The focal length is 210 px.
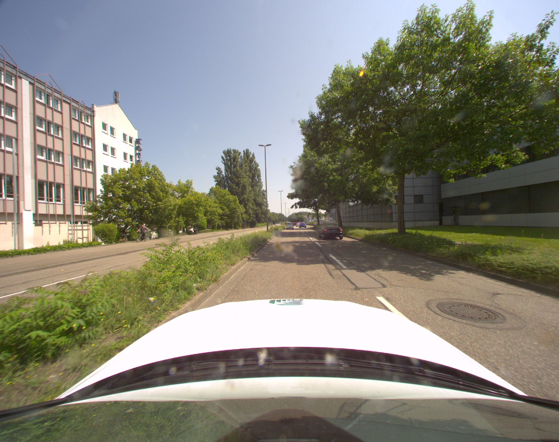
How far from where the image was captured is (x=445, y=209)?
2599cm

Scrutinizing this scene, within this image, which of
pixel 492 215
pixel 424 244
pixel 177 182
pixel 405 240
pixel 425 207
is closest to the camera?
pixel 424 244

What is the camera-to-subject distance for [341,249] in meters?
11.8

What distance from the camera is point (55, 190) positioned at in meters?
22.4

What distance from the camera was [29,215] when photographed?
20.1 metres

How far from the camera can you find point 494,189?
63.8ft

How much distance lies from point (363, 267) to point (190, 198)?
30844mm

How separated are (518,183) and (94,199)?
4485cm

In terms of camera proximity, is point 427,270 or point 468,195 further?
point 468,195

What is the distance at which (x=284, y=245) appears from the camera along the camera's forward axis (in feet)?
46.2

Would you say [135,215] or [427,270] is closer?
[427,270]

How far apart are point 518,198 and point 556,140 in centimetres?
1509

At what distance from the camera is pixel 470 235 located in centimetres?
1427

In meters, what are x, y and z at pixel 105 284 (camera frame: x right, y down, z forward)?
(-2.48, 0.89, 2.92)

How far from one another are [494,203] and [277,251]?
876 inches

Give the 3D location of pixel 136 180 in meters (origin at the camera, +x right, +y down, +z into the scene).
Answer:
(-16.18, -4.23, 23.02)

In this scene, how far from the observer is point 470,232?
16326mm

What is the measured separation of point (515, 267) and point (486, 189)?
21174 millimetres

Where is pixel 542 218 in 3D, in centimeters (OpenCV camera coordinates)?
(1963, -7, 1586)

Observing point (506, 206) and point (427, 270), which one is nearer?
point (427, 270)

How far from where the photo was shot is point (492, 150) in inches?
290

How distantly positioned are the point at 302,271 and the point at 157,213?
2282 cm

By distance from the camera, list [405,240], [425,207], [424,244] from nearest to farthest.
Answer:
[424,244] → [405,240] → [425,207]
